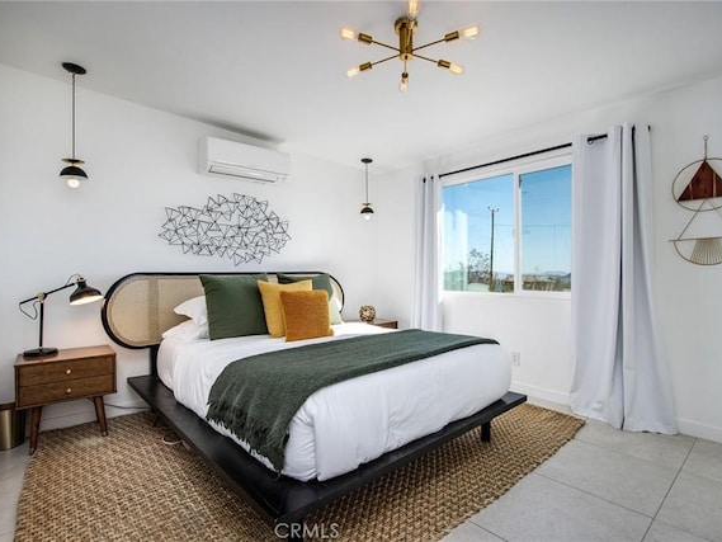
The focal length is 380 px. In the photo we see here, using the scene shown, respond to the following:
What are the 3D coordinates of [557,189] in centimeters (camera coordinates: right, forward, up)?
(182, 349, 75)

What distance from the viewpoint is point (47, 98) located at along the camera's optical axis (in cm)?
277

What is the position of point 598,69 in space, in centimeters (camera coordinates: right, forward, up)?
(158, 251, 134)

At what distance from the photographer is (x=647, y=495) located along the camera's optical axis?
77.4 inches

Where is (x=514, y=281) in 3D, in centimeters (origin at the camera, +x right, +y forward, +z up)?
(153, 375, -10)

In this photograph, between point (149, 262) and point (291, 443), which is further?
point (149, 262)

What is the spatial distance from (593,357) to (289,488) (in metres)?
2.66

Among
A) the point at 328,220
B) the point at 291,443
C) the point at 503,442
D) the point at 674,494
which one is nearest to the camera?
the point at 291,443

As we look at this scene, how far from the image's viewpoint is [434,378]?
2.06 meters

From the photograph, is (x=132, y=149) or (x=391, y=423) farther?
(x=132, y=149)

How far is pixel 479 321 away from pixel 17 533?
3.63 m

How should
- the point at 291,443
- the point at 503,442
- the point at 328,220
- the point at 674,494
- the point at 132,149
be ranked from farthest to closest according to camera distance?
the point at 328,220 → the point at 132,149 → the point at 503,442 → the point at 674,494 → the point at 291,443

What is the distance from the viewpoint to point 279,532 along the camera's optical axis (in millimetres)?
1593

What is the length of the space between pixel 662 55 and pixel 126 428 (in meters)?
4.41

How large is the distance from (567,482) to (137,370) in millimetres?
3195

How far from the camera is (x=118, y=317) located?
2.96 m

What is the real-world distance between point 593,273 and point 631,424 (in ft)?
3.80

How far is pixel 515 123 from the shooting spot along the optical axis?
345 cm

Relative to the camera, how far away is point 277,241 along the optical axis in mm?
4049

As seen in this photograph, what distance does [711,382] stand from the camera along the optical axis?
261 centimetres

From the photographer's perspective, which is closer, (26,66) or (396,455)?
(396,455)

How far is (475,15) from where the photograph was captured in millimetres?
2008

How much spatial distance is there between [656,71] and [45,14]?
3711 millimetres
